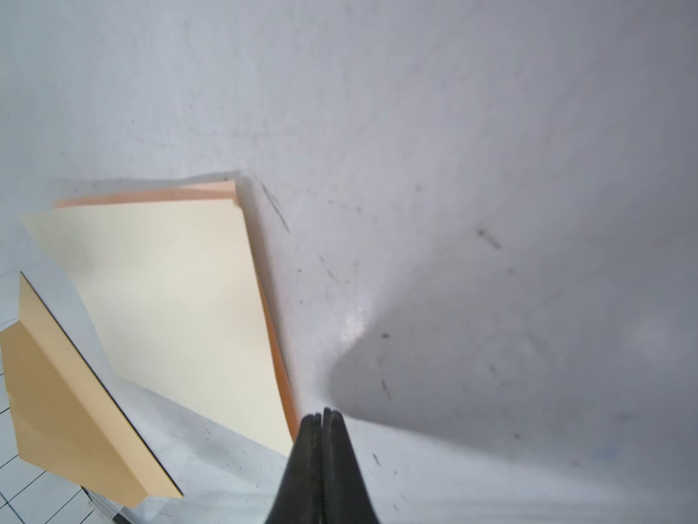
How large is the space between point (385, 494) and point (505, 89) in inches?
4.68

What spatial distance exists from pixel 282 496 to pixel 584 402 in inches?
2.62

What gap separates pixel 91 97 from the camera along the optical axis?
0.10m

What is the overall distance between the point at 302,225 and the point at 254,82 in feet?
0.11

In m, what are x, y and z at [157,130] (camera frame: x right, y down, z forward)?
(-0.061, -0.039, 0.088)

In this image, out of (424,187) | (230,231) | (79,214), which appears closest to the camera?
(424,187)

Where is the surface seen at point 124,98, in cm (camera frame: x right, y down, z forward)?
(-7.4, -5.0, 9.0)

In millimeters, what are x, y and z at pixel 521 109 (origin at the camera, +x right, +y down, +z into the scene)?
(28, -24, 51)

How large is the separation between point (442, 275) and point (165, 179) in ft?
0.30

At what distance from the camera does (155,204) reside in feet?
0.33

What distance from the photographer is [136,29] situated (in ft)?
0.25

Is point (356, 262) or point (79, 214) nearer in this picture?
point (356, 262)

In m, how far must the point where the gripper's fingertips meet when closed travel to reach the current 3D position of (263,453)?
0.06

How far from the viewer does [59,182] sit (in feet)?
0.43

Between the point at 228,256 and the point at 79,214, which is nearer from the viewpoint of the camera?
the point at 228,256

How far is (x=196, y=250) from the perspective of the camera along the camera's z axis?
9.9cm

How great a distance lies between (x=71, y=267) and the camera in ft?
0.52

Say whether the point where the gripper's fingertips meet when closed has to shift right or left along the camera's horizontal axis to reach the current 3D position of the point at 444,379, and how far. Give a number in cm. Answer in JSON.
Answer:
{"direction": "right", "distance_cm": 3.2}

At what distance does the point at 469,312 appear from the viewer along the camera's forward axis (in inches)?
2.69

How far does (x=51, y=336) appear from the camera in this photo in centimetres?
24.6

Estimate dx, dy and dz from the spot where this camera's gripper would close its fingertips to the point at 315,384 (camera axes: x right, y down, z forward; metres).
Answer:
(-0.005, -0.011, 0.007)

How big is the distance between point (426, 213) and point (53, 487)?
3.083ft

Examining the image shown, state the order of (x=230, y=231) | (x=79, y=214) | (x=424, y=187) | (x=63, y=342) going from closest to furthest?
(x=424, y=187) → (x=230, y=231) → (x=79, y=214) → (x=63, y=342)

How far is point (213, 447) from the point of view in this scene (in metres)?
0.16

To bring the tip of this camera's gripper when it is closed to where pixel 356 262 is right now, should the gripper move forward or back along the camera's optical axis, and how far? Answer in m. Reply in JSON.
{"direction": "back", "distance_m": 0.019}
